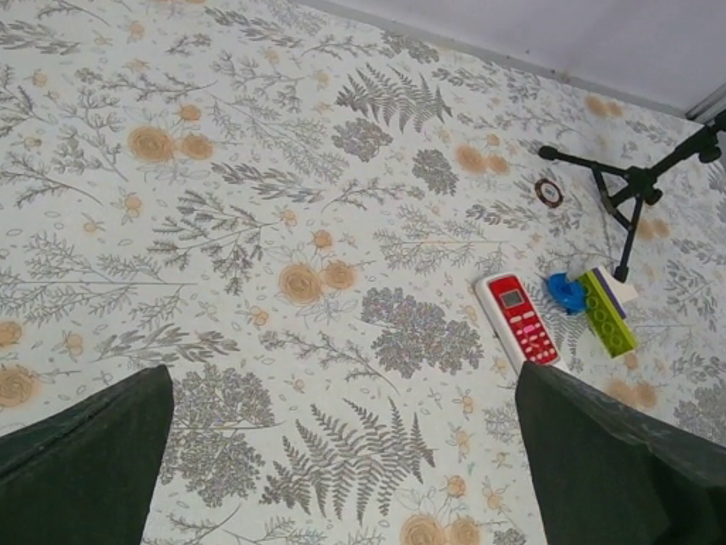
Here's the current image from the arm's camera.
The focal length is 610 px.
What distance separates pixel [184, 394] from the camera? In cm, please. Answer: 45.3 centimetres
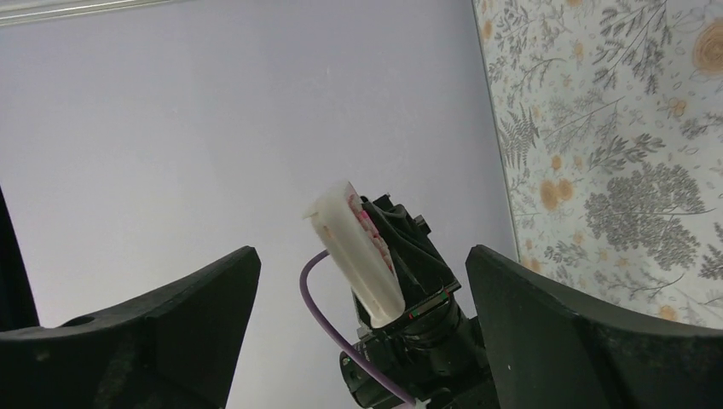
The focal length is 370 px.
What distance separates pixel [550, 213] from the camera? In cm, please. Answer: 54.0 centimetres
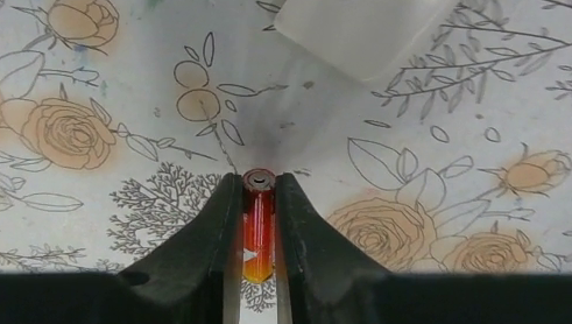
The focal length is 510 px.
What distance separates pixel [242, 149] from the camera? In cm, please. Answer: 15.4 centimetres
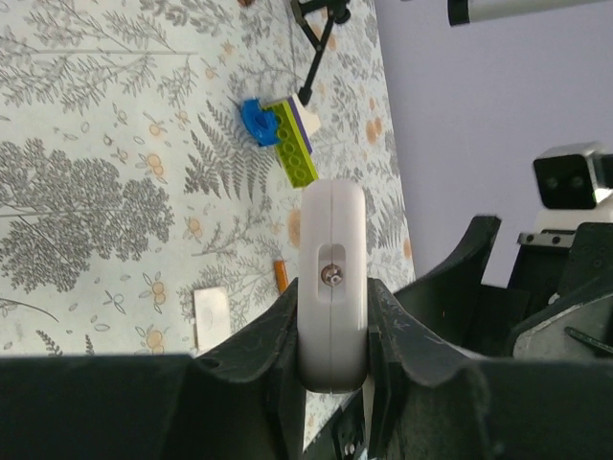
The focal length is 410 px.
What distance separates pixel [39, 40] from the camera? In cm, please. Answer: 26.3 centimetres
